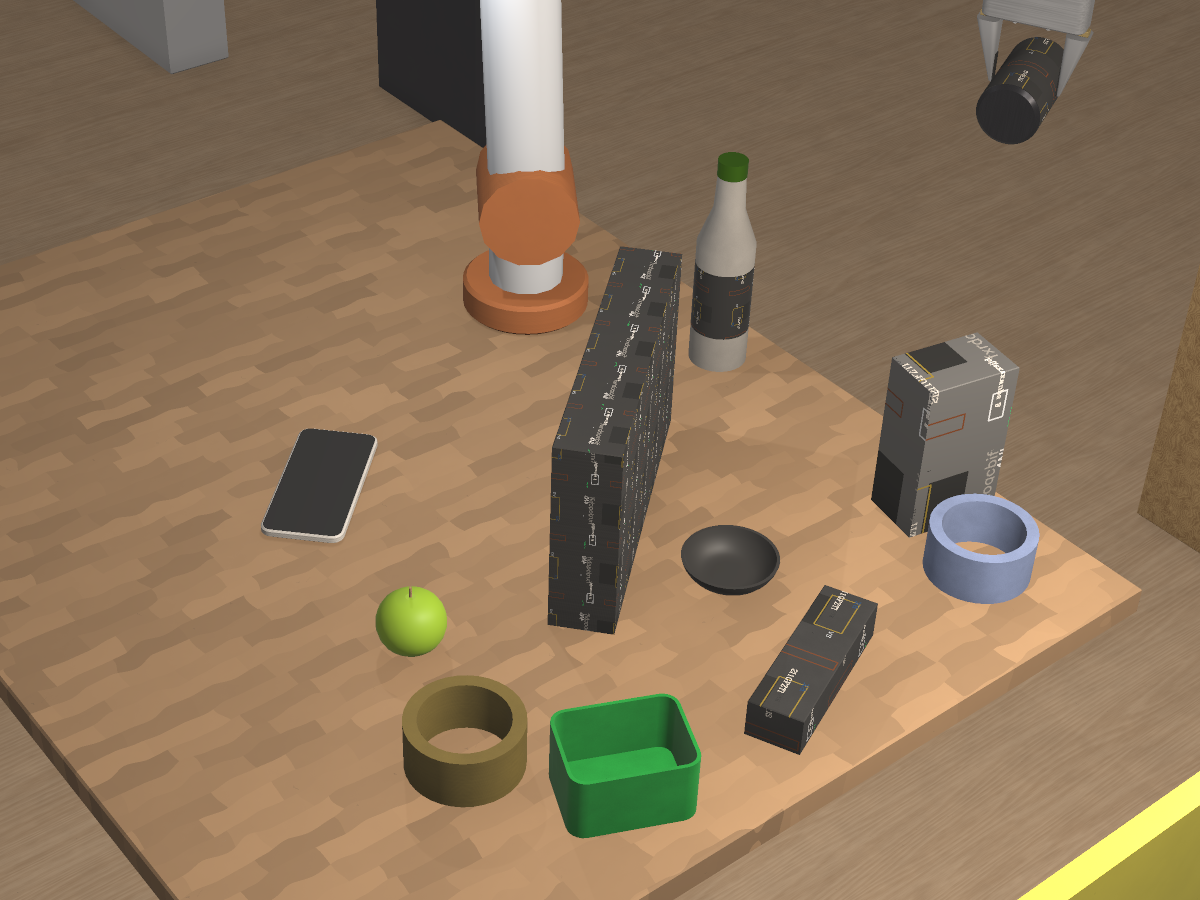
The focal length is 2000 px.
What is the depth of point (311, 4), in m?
4.598
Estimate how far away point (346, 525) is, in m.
1.827
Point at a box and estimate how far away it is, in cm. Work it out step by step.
Location: (942, 428)
Opposite edges: (933, 508), (959, 338)
Size in pixels = √((959 − 933)² + (508 − 338)²) = 172 px
Real size ≈ 15.9 cm
Depth = focal length × real size / size in pixels = 2000 × 15.9 / 172 = 184.9 cm
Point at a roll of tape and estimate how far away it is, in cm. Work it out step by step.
Location: (977, 568)
Opposite edges: (926, 538), (1034, 559)
Size in pixels = √((1034 − 926)² + (559 − 538)²) = 110 px
Real size ≈ 9.6 cm
Depth = focal length × real size / size in pixels = 2000 × 9.6 / 110 = 174.5 cm
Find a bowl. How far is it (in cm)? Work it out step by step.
Location: (730, 559)
Opposite edges: (682, 560), (779, 560)
Size in pixels = 779 − 682 = 97 px
Real size ≈ 8.7 cm
Depth = focal length × real size / size in pixels = 2000 × 8.7 / 97 = 179.4 cm
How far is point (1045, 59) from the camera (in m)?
2.028
